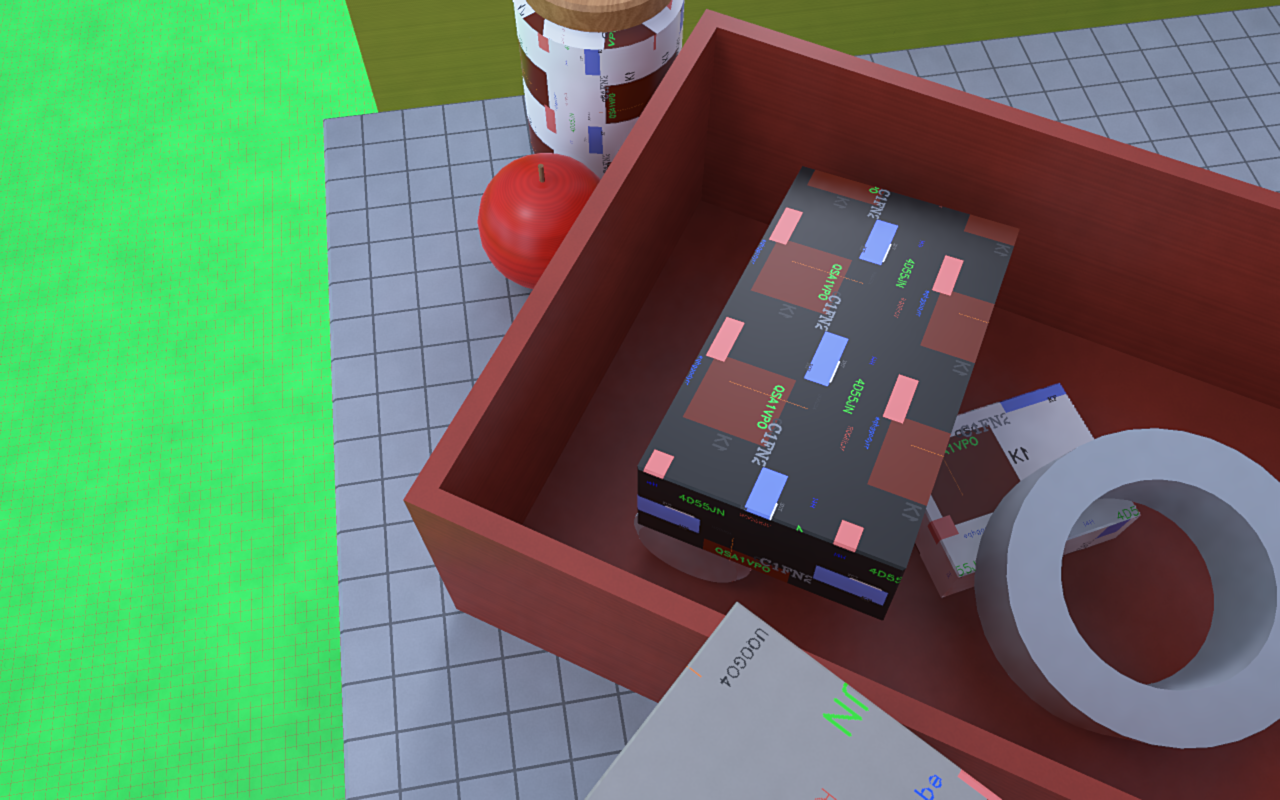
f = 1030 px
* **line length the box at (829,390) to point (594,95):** 205 mm.
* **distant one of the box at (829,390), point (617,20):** Point (617,20).
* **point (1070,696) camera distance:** 368 mm.
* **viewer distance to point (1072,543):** 443 mm.
